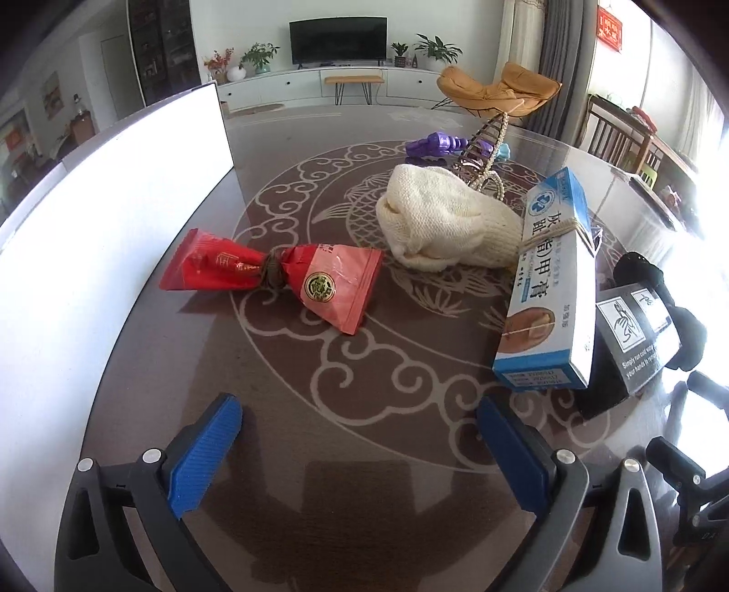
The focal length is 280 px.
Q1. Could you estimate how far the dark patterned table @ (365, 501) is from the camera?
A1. 3.6 inches.

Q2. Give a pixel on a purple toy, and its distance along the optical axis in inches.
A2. (435, 145), 8.0 inches

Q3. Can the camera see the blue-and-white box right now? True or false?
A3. True.

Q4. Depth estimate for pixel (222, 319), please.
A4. 5.4 inches.

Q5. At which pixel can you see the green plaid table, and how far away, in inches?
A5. Not visible.

